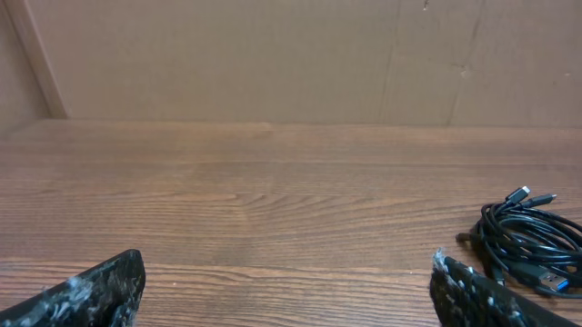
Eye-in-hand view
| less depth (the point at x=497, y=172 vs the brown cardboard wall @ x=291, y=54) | the point at x=497, y=172 |
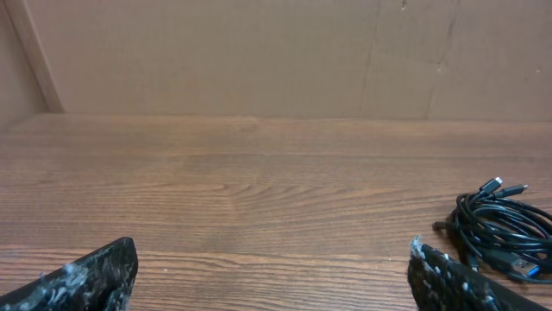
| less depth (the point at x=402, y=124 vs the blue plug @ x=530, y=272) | the blue plug @ x=530, y=272 |
